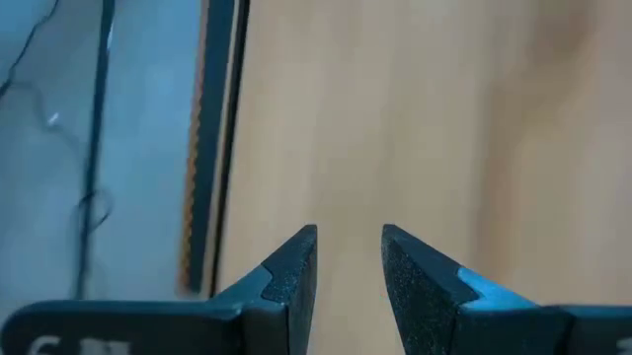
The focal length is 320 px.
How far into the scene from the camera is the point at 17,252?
1338 mm

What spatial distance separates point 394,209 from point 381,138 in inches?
2.15

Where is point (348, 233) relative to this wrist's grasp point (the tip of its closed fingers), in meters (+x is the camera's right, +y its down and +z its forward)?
(0.012, 0.021, 0.137)

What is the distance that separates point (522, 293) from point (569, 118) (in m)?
0.143

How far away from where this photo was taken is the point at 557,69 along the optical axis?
0.255 metres

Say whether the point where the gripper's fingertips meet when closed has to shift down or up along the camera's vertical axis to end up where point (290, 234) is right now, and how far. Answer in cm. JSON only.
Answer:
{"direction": "down", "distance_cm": 2.4}

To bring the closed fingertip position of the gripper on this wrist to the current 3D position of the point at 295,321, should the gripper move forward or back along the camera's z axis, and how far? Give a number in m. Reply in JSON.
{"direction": "back", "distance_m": 0.044}

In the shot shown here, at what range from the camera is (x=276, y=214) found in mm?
263

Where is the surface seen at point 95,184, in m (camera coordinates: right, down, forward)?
(-0.920, 0.017, 1.302)

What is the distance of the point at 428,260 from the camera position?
3.03 inches

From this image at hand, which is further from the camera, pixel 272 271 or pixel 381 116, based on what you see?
pixel 381 116

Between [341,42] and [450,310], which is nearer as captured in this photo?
[450,310]

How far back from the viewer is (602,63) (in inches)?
9.72

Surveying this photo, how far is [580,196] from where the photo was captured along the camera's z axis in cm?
24.5

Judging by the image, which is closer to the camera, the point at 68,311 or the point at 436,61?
the point at 68,311

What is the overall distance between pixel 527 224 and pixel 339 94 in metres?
0.183

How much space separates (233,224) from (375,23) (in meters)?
0.201

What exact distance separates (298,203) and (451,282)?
0.648 ft

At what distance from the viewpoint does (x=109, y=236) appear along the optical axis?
4.210 feet

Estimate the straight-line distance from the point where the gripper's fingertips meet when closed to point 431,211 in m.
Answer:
0.142

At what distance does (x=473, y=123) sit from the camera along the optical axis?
0.227 meters

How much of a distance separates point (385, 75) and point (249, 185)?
5.58 inches

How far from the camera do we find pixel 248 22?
0.923 feet

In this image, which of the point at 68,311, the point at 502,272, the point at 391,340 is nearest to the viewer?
the point at 68,311

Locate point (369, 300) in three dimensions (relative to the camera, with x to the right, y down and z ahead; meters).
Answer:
(0.038, 0.090, 0.240)

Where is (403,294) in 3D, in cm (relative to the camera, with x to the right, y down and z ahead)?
(2.3, 3.0, 8.5)

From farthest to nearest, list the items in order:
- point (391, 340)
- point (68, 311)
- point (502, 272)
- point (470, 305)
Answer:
point (502, 272) → point (391, 340) → point (470, 305) → point (68, 311)
